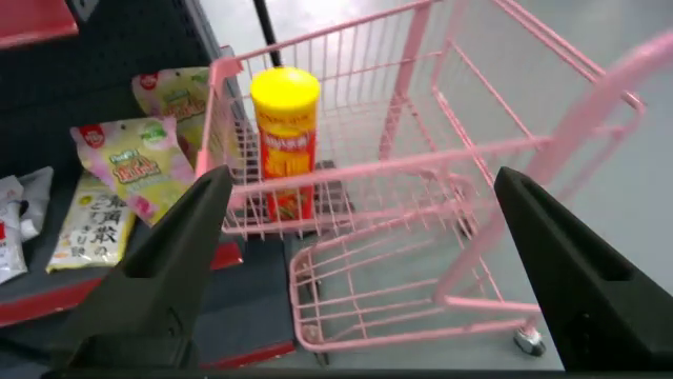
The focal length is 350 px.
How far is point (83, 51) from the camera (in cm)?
59.0
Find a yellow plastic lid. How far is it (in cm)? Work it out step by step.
Pixel: (284, 87)
Edges: (250, 89), (319, 89)
Apparent size = 319 - 250 = 69 px
Physical size: about 6.7 cm
Distance from the camera = focal length * physical size / apparent size = 350 * 6.7 / 69 = 34.0 cm
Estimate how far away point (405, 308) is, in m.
0.978
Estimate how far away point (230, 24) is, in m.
2.074
